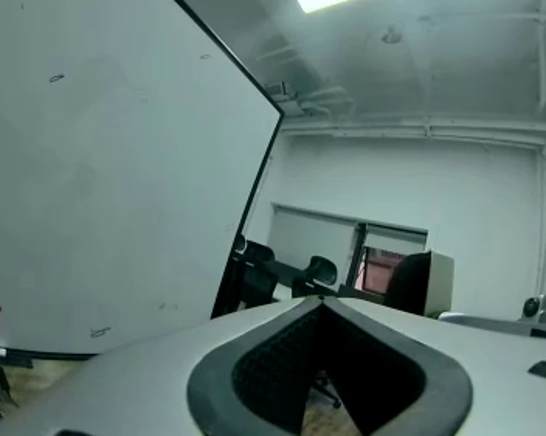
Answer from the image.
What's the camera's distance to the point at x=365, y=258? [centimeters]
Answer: 260.9 cm
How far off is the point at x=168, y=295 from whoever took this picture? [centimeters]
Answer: 64.9 cm
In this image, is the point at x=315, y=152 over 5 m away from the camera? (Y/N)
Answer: N
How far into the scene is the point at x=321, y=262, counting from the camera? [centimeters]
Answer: 185.3 cm
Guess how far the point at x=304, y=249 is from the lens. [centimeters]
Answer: 305.6 cm
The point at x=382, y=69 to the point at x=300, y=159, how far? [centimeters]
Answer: 167.0 cm
